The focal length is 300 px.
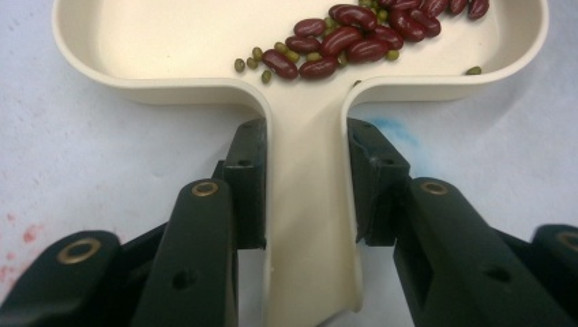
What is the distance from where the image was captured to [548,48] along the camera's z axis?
4.79 inches

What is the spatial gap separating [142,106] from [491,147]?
0.453ft

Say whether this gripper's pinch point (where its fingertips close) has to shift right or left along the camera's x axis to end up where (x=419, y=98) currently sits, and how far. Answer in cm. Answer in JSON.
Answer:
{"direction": "right", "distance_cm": 4.4}

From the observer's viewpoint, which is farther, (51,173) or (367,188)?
(51,173)

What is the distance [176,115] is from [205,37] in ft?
0.106

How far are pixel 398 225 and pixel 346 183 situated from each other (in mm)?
20

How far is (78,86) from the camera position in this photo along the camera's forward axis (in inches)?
4.78

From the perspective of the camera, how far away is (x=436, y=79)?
90 mm

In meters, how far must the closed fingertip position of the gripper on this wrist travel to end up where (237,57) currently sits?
0.043

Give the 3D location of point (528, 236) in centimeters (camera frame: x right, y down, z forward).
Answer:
(8.5, 2.6, 10.5)

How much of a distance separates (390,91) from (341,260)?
0.057 meters

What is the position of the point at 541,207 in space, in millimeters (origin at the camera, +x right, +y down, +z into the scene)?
(92, 16, 107)

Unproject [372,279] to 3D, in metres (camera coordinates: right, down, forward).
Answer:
(0.029, 0.040, 0.103)

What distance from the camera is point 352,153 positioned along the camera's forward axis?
0.082m

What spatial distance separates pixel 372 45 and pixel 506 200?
75 mm

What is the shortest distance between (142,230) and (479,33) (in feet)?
0.482

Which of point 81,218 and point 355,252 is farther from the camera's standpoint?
point 81,218

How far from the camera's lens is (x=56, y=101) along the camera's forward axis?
12.0 cm

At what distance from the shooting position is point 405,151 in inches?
4.44

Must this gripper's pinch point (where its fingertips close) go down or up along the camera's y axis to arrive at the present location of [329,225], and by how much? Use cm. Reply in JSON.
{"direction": "down", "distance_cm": 2.4}

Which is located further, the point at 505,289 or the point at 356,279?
the point at 356,279

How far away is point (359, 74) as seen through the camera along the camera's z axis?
10.8cm

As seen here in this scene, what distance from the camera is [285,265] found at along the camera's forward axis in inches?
3.58

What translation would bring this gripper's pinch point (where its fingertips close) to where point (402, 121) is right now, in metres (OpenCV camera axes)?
(0.040, -0.012, 0.008)

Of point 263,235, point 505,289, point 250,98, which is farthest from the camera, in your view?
point 250,98

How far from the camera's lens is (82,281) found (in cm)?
4.2

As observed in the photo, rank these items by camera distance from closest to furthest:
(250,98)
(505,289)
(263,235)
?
(505,289), (263,235), (250,98)
